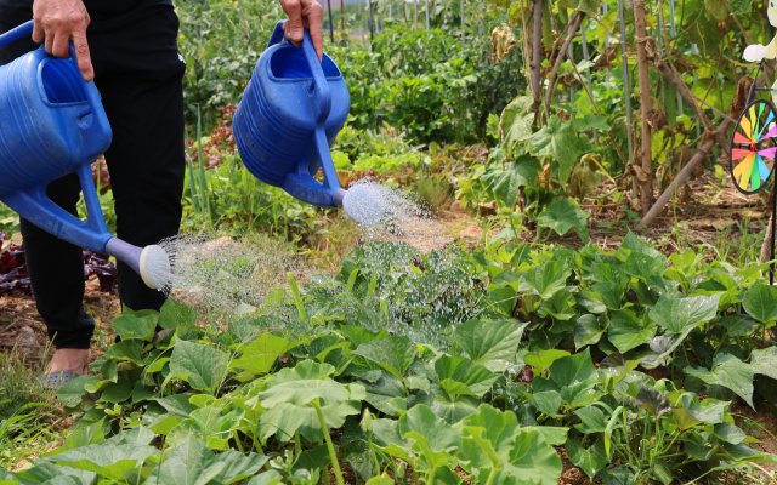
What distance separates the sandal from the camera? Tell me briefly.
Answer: Estimated at 2.27 m.
